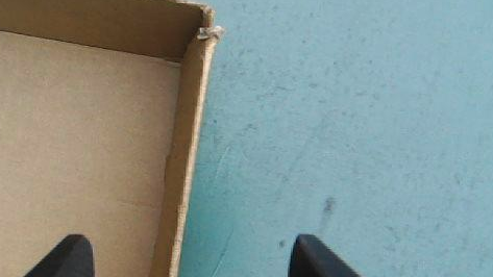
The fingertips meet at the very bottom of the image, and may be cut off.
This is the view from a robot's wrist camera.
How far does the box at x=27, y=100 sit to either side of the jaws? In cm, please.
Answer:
9.7cm to the left
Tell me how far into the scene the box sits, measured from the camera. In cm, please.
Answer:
31.7cm
